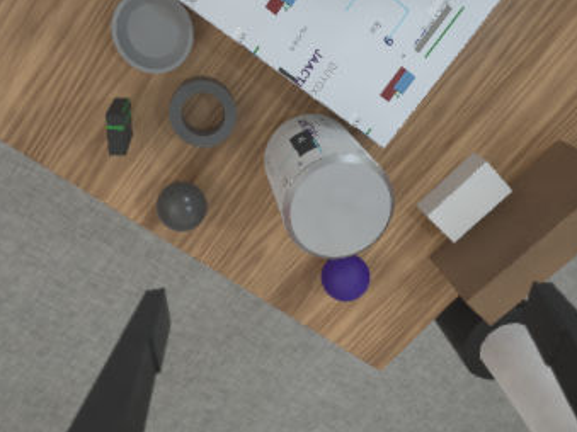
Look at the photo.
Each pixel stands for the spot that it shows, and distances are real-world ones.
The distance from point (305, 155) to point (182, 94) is 107 millimeters.
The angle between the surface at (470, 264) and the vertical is 0 degrees.
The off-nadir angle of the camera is 26 degrees.
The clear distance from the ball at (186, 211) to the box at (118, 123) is 42 millimeters.
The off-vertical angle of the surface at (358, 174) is 89 degrees.
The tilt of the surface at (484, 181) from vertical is 89 degrees.
